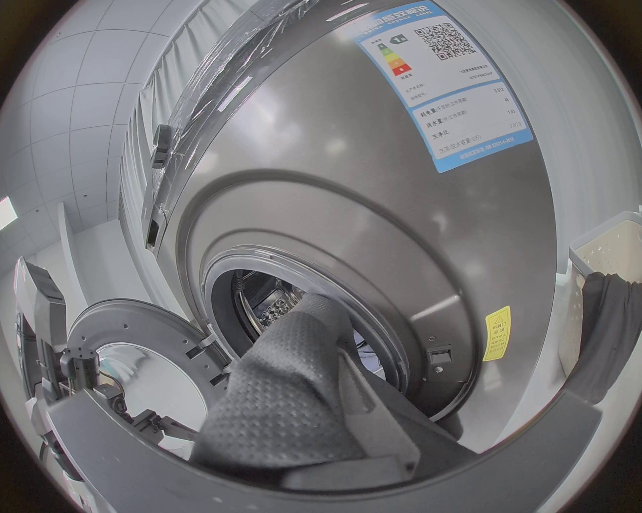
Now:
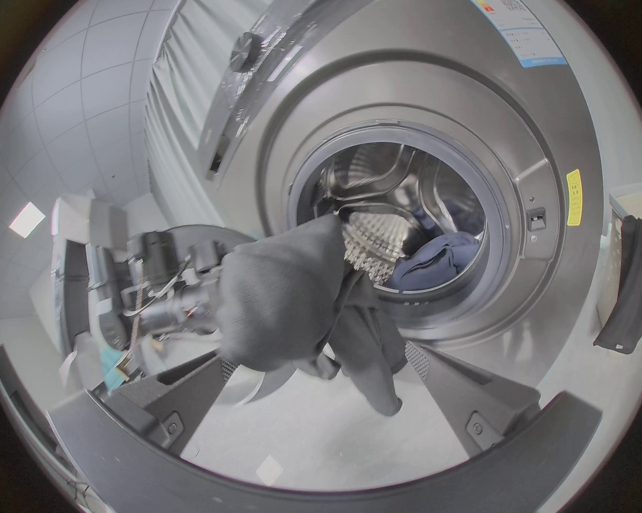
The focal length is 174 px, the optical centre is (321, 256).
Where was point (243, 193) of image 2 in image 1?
[172, 274]
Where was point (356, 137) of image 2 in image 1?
[245, 262]
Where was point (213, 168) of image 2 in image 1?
[150, 242]
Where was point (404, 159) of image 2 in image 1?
hidden
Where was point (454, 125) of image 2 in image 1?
[335, 261]
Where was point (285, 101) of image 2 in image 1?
[187, 208]
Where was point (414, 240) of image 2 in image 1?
hidden
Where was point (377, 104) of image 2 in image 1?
[258, 229]
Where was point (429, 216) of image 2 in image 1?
hidden
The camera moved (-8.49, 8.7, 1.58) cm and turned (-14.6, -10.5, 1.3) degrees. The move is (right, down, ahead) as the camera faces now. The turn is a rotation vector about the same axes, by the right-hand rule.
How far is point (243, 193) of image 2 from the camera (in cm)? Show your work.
In image 1: (172, 274)
Lens distortion: too large to triangulate
Estimated depth ≈ 30.8 cm
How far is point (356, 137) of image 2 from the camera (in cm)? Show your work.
In image 1: (245, 262)
Lens distortion: too large to triangulate
Estimated depth ≈ 15.6 cm
